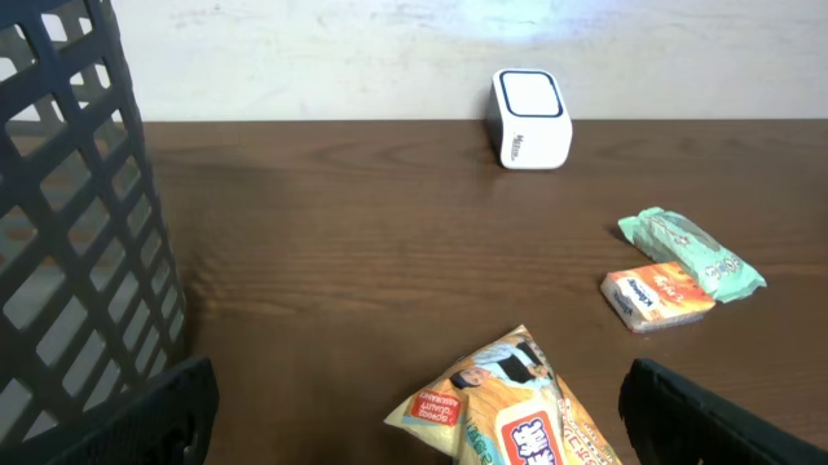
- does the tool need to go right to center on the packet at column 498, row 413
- Yes.
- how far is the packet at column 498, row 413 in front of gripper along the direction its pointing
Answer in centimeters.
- Around 9.5 centimeters to go.
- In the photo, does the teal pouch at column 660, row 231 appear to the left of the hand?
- No.
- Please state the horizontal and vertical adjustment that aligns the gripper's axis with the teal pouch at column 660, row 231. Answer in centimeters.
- It's 23.8 centimeters right and 10.6 centimeters down.
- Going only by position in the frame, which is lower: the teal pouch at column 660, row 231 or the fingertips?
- In the frame, the fingertips appear lower than the teal pouch at column 660, row 231.
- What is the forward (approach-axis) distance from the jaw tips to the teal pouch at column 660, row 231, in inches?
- I'd say 11.7 inches.
